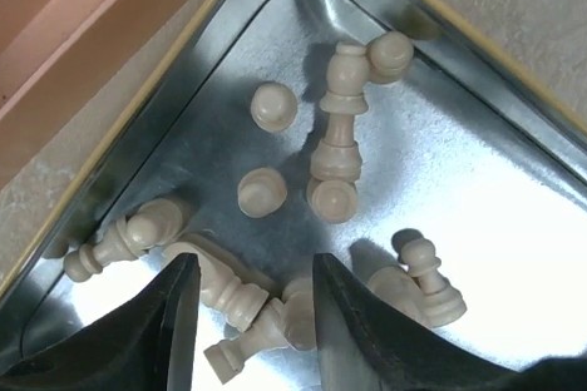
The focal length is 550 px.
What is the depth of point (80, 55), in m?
0.17
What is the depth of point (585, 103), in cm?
18.2
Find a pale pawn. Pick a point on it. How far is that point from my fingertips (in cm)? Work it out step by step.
Where the fingertips would meet: pixel (255, 265), depth: about 15.0 cm
Pale pawn: pixel (393, 46), depth: about 15.6 cm
Ahead = object depth - fingertip depth = 15.6 - 15.0 = 0.6 cm
Right of the fingertips: about 4.0 cm
Down from the fingertips: about -6.2 cm
Distance = sqrt(ahead^2 + right^2 + down^2) = sqrt(0.6^2 + 4.0^2 + (-6.2)^2) = 7.4 cm
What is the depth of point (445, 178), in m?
0.19
